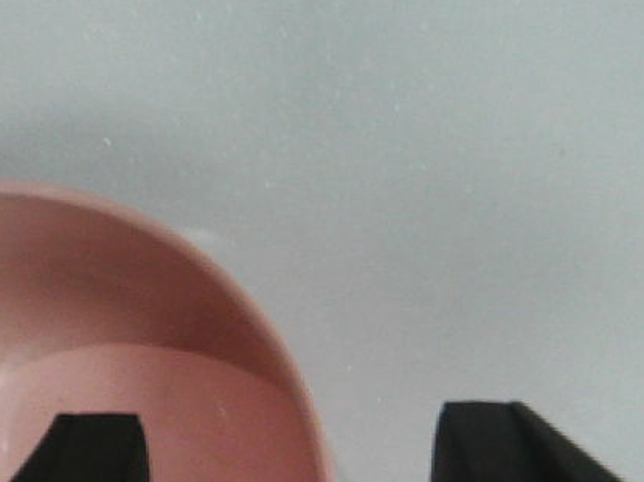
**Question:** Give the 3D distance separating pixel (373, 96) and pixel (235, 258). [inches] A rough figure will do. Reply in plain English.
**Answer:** From pixel (373, 96) to pixel (235, 258) it is 2 inches.

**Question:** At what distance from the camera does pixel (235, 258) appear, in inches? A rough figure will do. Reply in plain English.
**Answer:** Relative to the camera, pixel (235, 258) sits at a depth of 8 inches.

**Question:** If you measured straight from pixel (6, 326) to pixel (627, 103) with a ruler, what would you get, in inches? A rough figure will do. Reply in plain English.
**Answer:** The distance separating pixel (6, 326) and pixel (627, 103) is roughly 7 inches.

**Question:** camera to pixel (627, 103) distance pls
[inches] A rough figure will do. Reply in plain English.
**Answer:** Pixel (627, 103) is at a depth of 8 inches.

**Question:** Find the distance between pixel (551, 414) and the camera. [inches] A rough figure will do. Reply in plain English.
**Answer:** The camera is separated from pixel (551, 414) by 8 inches.

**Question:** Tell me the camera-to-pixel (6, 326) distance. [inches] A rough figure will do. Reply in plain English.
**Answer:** Seen from the camera, pixel (6, 326) lies at a depth of 7 inches.

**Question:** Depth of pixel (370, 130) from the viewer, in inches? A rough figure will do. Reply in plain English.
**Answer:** The z-distance from the camera to pixel (370, 130) is 8 inches.

